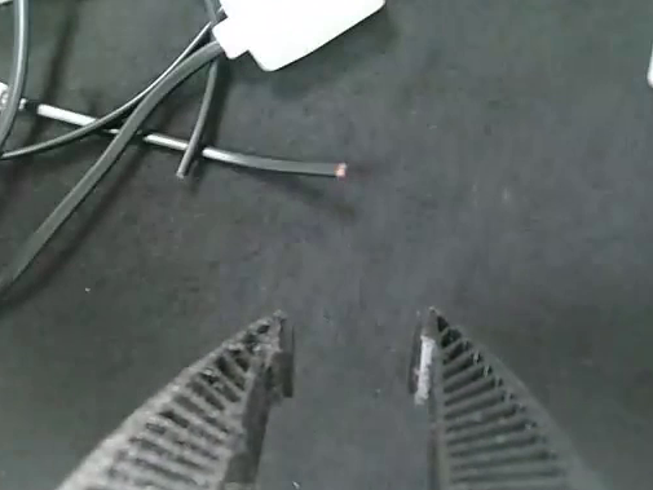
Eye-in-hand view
Operator: What distance separates pixel [31, 394] from the camera? [m] Roughly is fine.
Robot: 0.20m
Operator: What's the distance between pixel [389, 0] and pixel [458, 207]? [m] Roughly is fine.
Robot: 0.08m
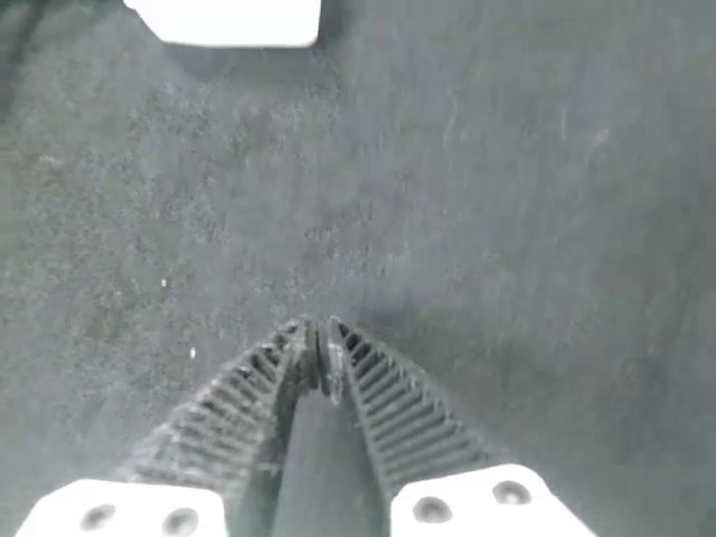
Operator: What distance separates pixel [141, 483] from the camera? [m] Roughly is fine.
Robot: 0.08m
Operator: What's the distance between pixel [502, 222] and pixel [668, 271]? [m] Roughly is fine.
Robot: 0.05m
